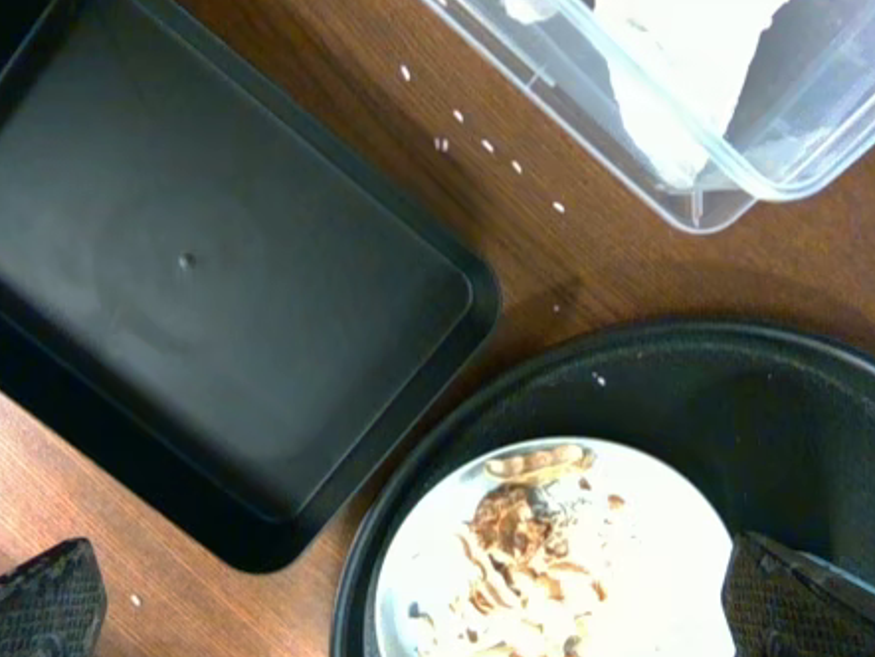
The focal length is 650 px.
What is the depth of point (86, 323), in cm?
33.1
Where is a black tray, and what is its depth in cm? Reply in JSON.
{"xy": [94, 204], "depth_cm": 32.3}
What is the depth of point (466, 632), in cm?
34.0
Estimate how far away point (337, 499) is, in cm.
33.0
